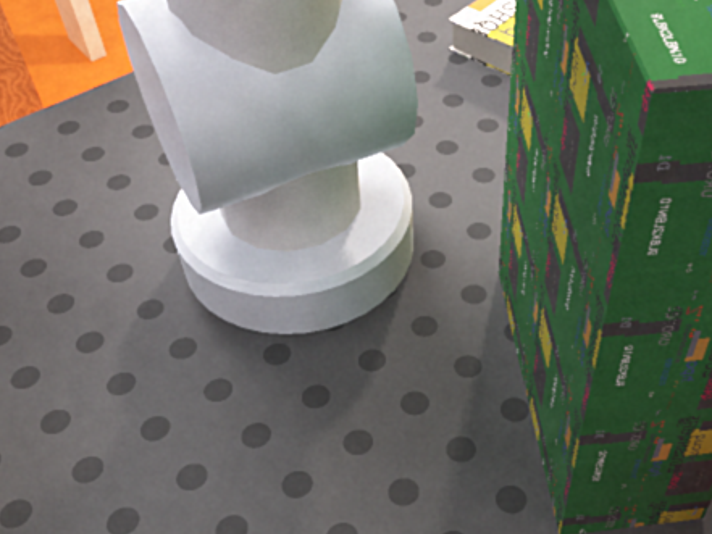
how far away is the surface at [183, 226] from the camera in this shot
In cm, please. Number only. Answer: 44.2
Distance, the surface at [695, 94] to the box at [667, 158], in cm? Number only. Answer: 1.8
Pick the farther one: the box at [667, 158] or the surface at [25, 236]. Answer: surface at [25, 236]
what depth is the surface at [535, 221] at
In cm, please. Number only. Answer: 34.2
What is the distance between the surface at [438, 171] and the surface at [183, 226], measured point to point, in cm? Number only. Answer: 15.0
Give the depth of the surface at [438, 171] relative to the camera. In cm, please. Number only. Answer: 51.0
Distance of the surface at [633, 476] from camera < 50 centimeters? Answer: Yep
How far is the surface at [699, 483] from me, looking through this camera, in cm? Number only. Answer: 32.8
